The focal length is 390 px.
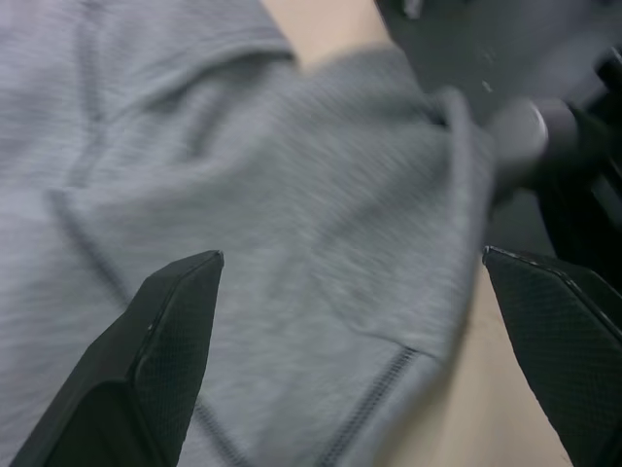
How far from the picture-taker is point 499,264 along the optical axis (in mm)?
95

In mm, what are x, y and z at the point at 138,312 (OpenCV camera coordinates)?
(-31, 14, 67)

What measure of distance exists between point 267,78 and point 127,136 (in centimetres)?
8.6

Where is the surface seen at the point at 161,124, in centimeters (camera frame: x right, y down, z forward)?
(-8.3, -6.1, 21.2)

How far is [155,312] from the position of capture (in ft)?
0.219

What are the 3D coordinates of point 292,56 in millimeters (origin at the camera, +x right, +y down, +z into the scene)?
(-12, -110, 237)

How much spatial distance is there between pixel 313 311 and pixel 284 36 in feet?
0.617

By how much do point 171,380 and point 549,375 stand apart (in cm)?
7.2

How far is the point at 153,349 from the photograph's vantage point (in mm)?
62

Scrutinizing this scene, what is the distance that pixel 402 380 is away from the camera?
13.1 centimetres

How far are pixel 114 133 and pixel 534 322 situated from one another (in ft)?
0.702

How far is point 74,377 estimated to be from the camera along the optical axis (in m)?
0.058

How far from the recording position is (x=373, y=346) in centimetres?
14.1

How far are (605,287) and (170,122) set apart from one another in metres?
0.208

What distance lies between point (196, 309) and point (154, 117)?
170 mm

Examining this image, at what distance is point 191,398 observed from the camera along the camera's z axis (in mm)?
76

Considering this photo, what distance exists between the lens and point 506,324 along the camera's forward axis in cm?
9.2

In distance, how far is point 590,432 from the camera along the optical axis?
6.5 centimetres
